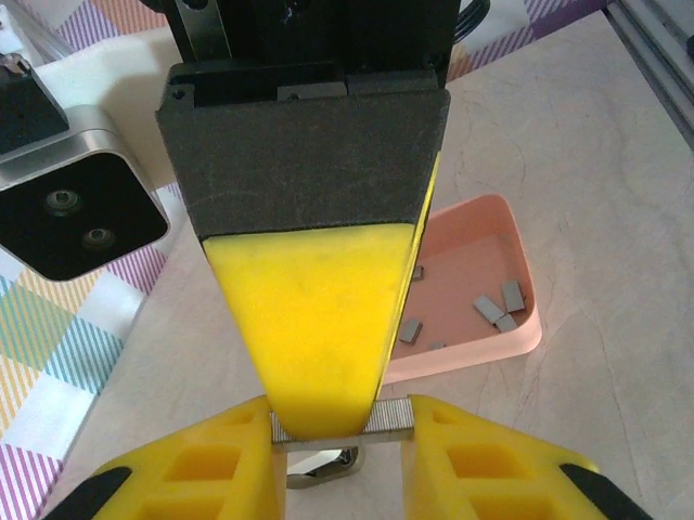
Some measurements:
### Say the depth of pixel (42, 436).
536 millimetres

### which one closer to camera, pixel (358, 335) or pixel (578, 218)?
pixel (358, 335)

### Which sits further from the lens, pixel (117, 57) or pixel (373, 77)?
pixel (117, 57)

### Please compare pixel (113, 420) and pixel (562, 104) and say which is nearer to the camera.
pixel (562, 104)

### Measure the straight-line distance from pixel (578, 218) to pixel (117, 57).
333 millimetres

